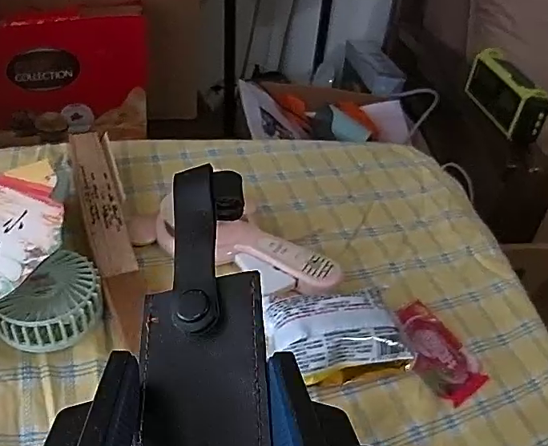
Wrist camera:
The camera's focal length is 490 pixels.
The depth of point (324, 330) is 30.3 cm.
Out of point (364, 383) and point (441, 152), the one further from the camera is point (441, 152).
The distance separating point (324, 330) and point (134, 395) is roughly 21.0 cm.
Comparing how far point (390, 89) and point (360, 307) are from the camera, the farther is point (390, 89).
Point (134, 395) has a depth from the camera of 10.5 cm.
